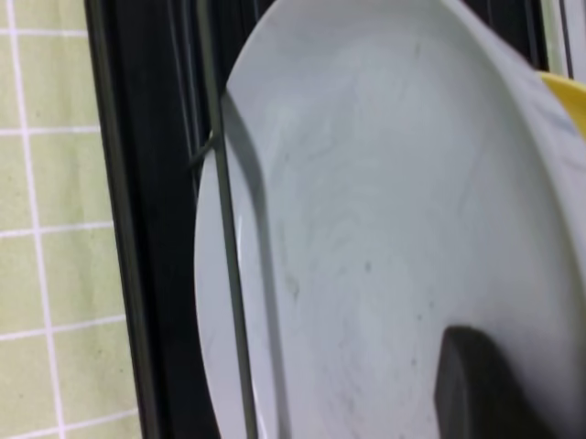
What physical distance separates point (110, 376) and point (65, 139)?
111 mm

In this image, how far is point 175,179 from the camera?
265mm

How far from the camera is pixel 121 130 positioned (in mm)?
257

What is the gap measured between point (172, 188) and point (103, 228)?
37mm

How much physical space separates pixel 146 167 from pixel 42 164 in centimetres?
4.5

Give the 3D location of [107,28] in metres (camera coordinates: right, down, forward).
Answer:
(-0.079, -0.093, 0.253)

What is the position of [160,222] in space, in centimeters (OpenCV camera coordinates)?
(-5.8, -0.6, 26.3)

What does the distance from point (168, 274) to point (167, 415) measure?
0.218 feet

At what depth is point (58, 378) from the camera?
0.832ft

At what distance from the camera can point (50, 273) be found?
252 millimetres

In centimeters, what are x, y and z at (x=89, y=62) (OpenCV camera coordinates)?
(-8.9, -8.0, 25.8)

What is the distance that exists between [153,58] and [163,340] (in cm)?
13.3

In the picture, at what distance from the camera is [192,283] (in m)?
0.266

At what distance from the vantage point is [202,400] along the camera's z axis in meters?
0.269

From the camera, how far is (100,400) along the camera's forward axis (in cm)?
26.0

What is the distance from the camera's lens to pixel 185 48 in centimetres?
26.6

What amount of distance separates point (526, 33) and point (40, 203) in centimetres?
27.7

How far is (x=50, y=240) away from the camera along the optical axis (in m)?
0.252
